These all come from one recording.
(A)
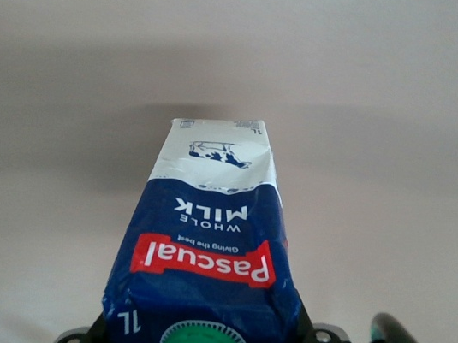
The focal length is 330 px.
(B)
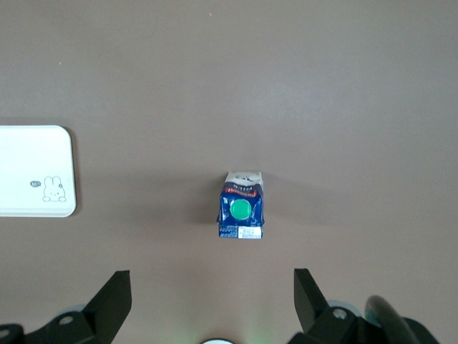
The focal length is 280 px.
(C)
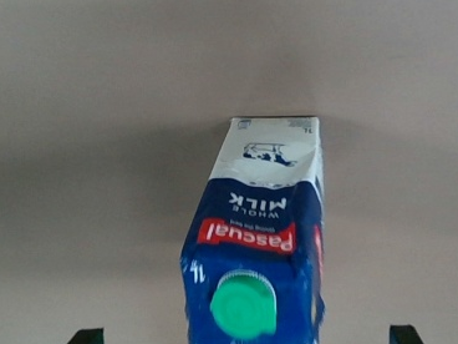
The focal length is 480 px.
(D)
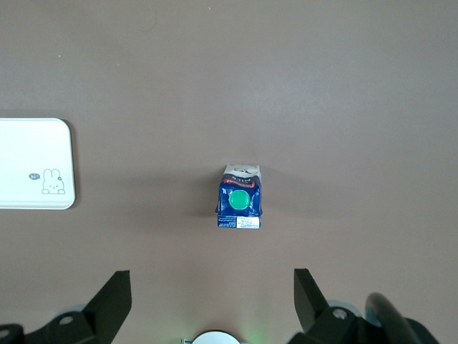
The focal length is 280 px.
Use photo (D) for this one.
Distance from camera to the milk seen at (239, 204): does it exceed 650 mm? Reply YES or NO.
NO.
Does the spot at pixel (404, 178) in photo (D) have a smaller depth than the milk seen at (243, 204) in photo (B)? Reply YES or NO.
NO.
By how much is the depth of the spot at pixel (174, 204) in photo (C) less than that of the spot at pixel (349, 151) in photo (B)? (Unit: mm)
158 mm.
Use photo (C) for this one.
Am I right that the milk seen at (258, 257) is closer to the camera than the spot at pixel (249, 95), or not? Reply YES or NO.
YES.
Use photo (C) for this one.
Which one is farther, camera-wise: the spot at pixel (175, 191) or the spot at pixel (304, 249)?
The spot at pixel (175, 191).
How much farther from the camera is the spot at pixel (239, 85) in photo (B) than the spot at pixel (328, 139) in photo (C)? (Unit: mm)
201 mm.
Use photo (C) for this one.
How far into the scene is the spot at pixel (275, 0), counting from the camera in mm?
Around 373 mm.
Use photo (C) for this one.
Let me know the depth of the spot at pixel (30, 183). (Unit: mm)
Around 481 mm.
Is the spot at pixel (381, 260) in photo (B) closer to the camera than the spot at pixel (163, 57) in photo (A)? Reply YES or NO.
NO.
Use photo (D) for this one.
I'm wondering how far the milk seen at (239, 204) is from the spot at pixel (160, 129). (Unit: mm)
Around 308 mm.
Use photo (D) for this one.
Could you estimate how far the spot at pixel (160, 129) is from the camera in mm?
Around 651 mm.
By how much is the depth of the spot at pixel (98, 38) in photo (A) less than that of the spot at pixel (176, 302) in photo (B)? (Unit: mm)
331 mm.
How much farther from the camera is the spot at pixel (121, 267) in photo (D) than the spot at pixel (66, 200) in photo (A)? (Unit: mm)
239 mm.
